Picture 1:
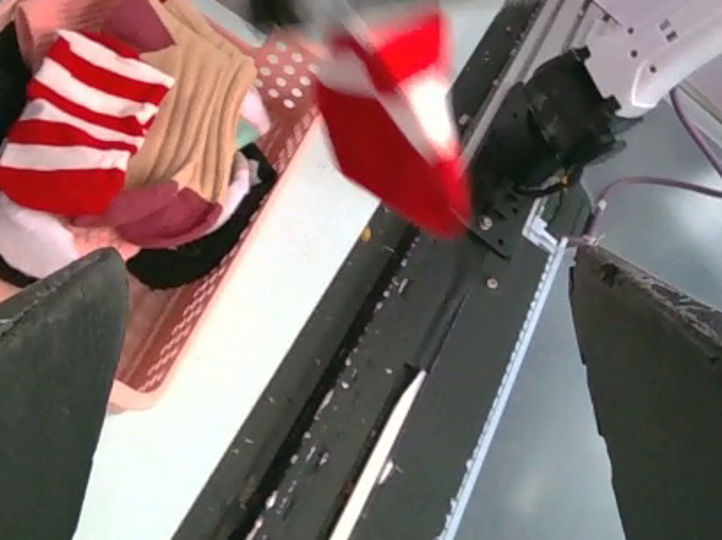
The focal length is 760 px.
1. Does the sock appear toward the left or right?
Left.
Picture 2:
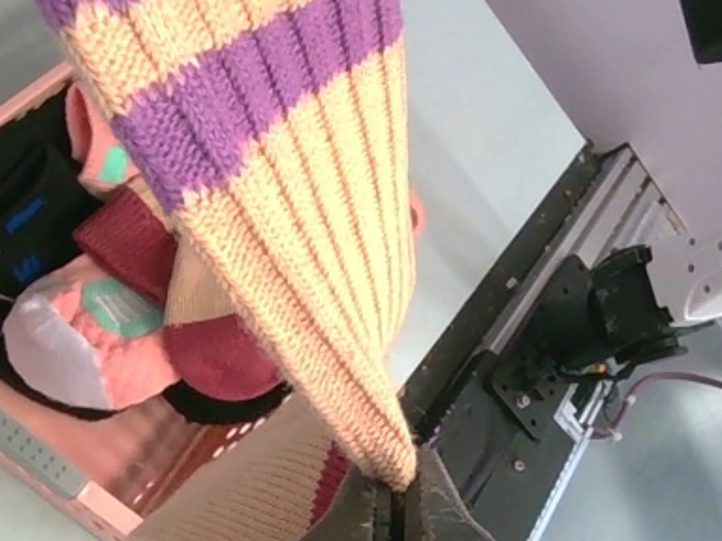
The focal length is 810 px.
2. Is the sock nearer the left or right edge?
Left.
